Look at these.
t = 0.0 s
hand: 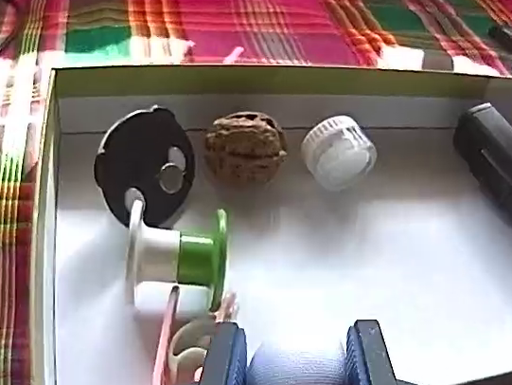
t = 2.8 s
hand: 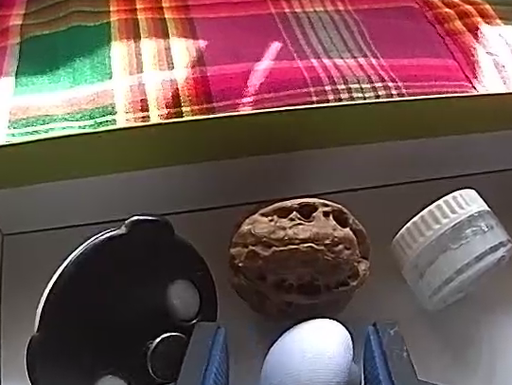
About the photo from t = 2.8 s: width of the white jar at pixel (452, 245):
3 cm
